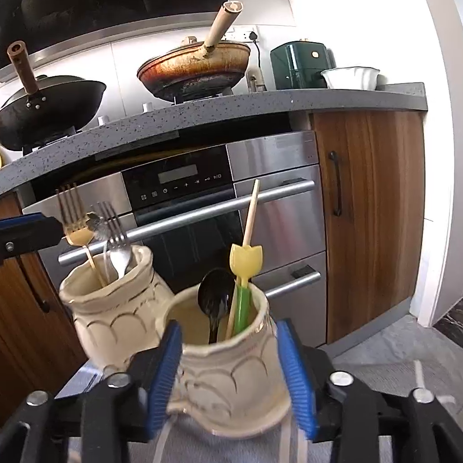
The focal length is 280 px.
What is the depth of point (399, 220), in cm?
70.6
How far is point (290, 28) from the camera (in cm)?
89.4
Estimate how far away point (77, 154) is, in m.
0.38
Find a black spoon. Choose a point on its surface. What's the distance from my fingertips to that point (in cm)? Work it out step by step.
Where the fingertips would meet: at (229, 336), depth: about 12.9 cm
Black spoon: at (219, 282), depth: about 21.3 cm
Ahead = object depth - fingertip depth = 21.3 - 12.9 = 8.4 cm
Right of the fingertips: about -0.7 cm
Down from the fingertips: about -1.9 cm
Total distance = sqrt(ahead^2 + right^2 + down^2) = sqrt(8.4^2 + (-0.7)^2 + (-1.9)^2) = 8.6 cm
